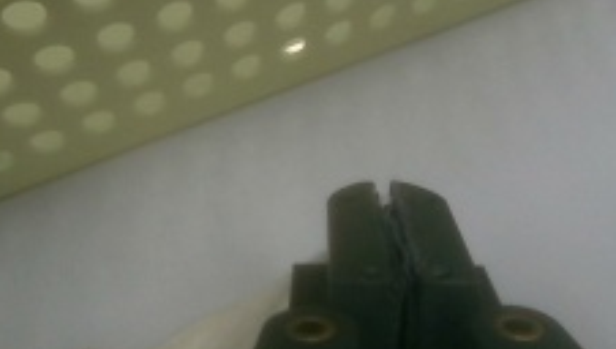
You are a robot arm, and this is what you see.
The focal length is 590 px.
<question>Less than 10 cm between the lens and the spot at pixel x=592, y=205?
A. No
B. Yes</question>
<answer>A.</answer>
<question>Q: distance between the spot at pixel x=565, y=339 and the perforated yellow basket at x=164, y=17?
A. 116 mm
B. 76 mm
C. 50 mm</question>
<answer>A.</answer>
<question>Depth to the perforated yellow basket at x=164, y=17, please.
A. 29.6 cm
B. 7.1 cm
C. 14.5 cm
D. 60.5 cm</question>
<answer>C.</answer>
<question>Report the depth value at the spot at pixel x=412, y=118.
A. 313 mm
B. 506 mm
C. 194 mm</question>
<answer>C.</answer>
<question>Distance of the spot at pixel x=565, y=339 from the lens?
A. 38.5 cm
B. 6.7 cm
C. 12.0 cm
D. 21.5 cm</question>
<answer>B.</answer>
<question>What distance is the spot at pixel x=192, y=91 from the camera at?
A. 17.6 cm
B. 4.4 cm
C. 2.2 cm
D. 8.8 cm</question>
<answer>A.</answer>
